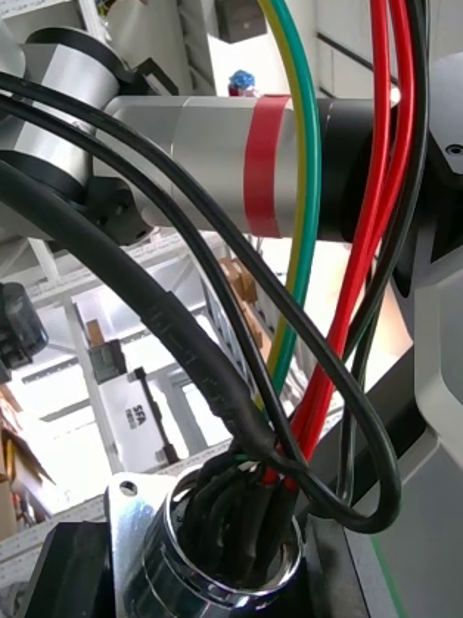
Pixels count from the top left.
Operator: How much more remote from the camera is the spot at (437, 465) than the spot at (267, 483)? Use a full sentence.
Robot: From the viewpoint, the spot at (437, 465) is farther than the spot at (267, 483) by approximately 8.5 centimetres.
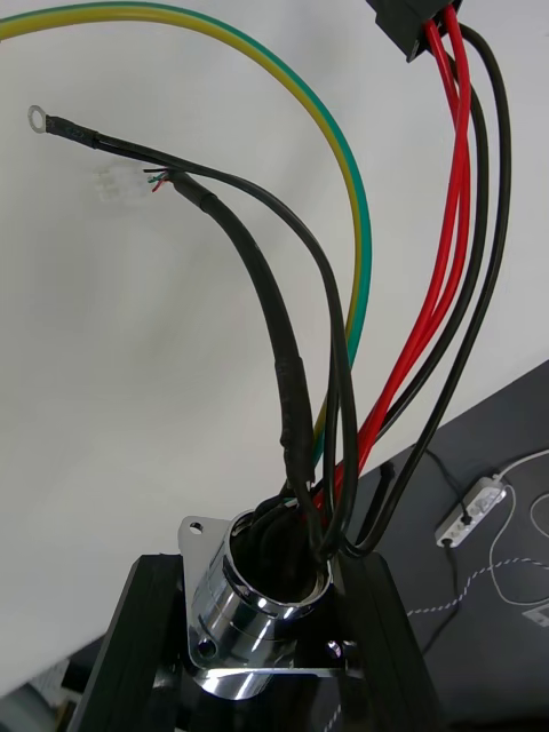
Operator: How much more remote from the camera is the spot at (74, 204) than the spot at (341, 30)? Use a full sentence.
Robot: From the viewpoint, the spot at (74, 204) is farther than the spot at (341, 30) by approximately 4.0 centimetres.
